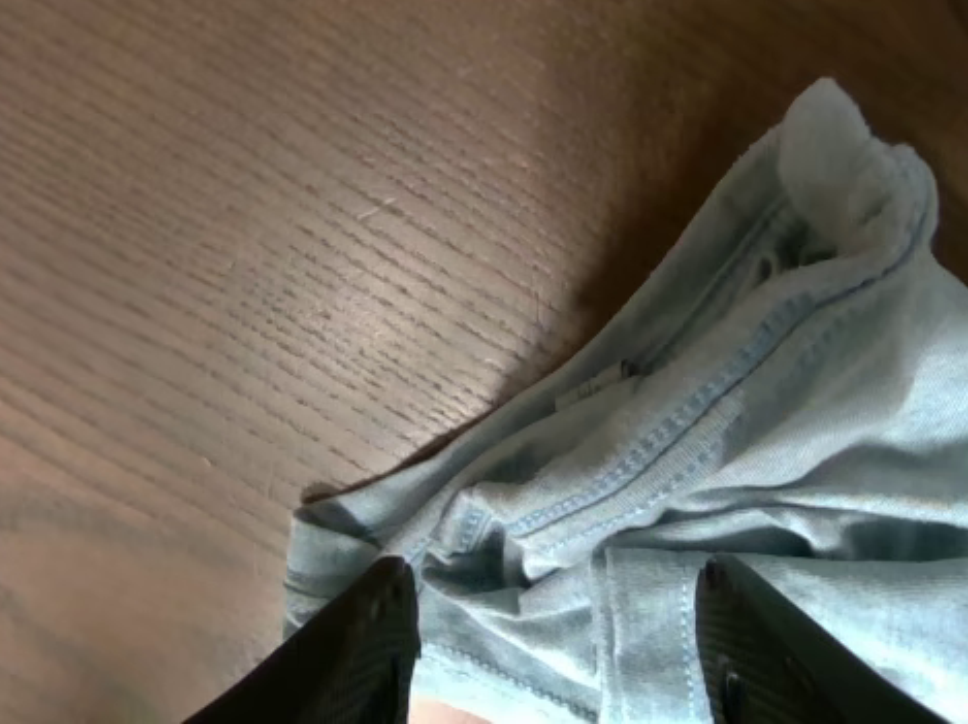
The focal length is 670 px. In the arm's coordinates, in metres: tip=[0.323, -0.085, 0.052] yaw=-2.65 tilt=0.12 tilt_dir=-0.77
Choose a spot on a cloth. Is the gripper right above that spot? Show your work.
Cloth: pixel (824, 428)
Spot straight below the gripper: (562, 426)
Gap right in the image ≈ 0.049 m
Gap up in the image ≈ 0.009 m
Image right, in the arm's axes = (cos(yaw), sin(yaw)) = (cos(-2.65), sin(-2.65)) = (-0.882, -0.472)
Image up, in the arm's axes = (-sin(yaw), cos(yaw)) = (0.472, -0.882)
Move = gap right × image right + gap up × image up = 0.049 × (-0.882, -0.472) + 0.009 × (0.472, -0.882) = (-0.039, -0.031) m
Target = tip + move = (0.323, -0.085) + (-0.039, -0.031) = (0.284, -0.116) m
Distance to move = √((-0.039)² + (-0.031)²) = 0.050 m
Lined up (within 0.02 m)? 0.050 ≥ 0.02, so no
